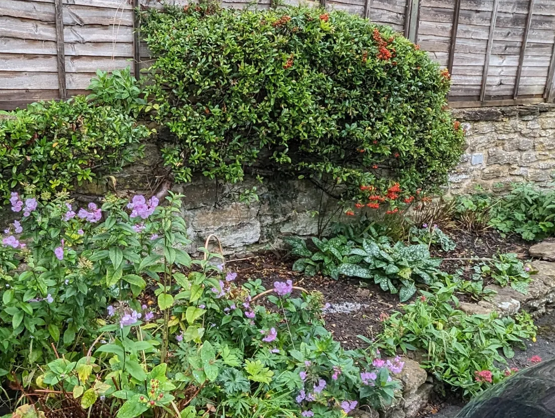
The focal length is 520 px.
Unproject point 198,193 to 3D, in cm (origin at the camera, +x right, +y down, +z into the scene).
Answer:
(-62, -11, 375)

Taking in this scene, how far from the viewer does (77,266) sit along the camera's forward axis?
6.37ft

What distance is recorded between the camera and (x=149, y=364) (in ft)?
6.01

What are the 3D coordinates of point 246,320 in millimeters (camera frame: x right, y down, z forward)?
(-174, 537, 2472)

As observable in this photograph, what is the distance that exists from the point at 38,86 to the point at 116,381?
2.17 meters

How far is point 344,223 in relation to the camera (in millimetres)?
4541

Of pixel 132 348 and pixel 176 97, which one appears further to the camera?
pixel 176 97

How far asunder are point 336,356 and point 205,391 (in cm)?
72

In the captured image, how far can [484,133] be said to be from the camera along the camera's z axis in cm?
609

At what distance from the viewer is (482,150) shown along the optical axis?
612cm

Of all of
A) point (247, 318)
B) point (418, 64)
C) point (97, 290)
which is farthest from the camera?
point (418, 64)

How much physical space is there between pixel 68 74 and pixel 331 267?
2319 millimetres

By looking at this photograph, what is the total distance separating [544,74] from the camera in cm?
674

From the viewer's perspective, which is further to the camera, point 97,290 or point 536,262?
point 536,262

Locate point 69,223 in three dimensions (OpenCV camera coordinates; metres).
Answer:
(-0.94, 0.07, 2.18)

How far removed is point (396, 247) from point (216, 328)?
83.2 inches

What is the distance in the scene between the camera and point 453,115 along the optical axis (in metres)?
5.51

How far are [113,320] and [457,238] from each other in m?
3.94

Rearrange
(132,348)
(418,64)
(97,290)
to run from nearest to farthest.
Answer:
(132,348) → (97,290) → (418,64)

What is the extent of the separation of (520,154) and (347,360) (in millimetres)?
4869

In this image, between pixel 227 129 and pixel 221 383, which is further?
pixel 227 129

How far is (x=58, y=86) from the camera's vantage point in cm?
316

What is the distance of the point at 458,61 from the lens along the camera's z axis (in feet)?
19.3
